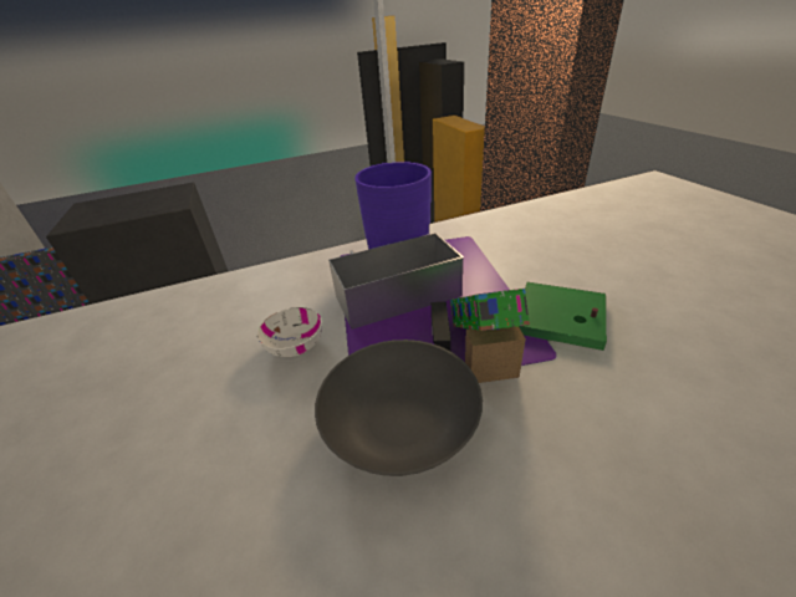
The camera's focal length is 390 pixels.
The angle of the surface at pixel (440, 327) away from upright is 90°.
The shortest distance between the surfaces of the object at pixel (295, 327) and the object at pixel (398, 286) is 4.1 centimeters.
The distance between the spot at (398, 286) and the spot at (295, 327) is 17.4 centimeters.
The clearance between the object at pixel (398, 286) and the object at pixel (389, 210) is 0.8 centimeters.
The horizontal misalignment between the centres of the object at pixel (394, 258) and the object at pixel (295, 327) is 19.1 centimeters.
